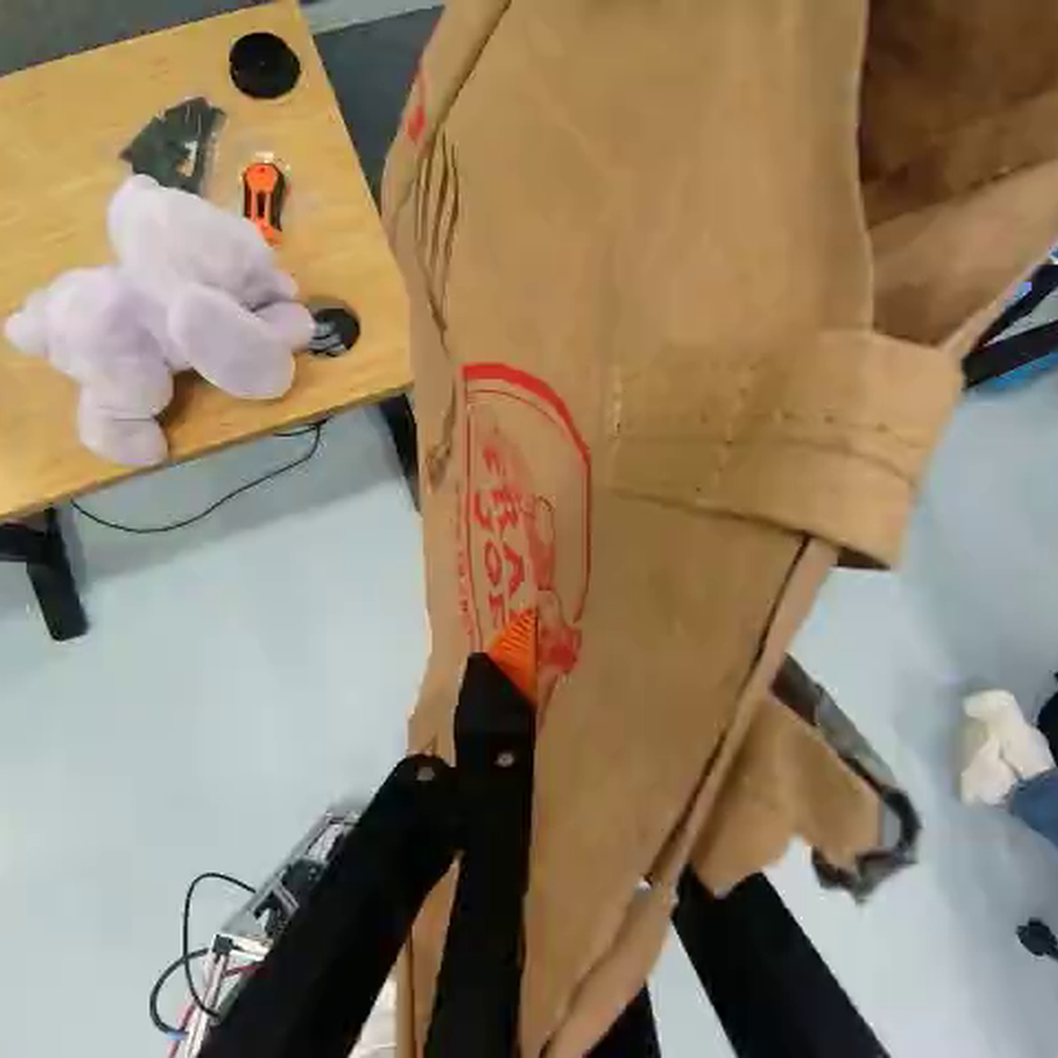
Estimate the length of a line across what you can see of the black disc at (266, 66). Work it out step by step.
True span ≈ 8.7 cm
Endpoints: (230, 66), (298, 66)
Span in the image = 298 − 230 = 68 px
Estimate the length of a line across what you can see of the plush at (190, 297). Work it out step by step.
True span ≈ 24.0 cm
Endpoints: (76, 380), (265, 243)
Span in the image = √((265 − 76)² + (380 − 243)²) = 233 px
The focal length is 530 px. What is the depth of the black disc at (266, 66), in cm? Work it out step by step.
Distance = focal length × true span / span in the image = 530 × 8.7 / 68 = 67.8 cm
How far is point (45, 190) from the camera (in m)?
0.648
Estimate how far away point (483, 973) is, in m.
0.086
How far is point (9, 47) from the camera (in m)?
0.763
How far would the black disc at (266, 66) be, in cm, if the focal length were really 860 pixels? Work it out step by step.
Distance = focal length × true span / span in the image = 860 × 8.7 / 68 = 110.0 cm
